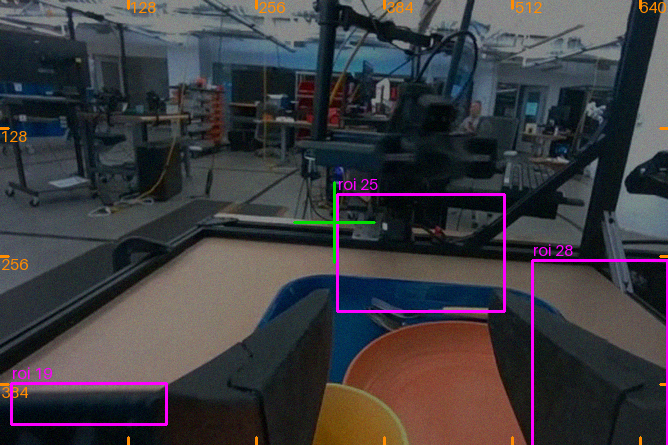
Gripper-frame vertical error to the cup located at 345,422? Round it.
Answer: Target offset 16 cm down.
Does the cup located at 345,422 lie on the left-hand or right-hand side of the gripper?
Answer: I'd say left.
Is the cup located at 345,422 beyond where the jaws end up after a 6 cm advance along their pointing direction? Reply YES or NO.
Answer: YES
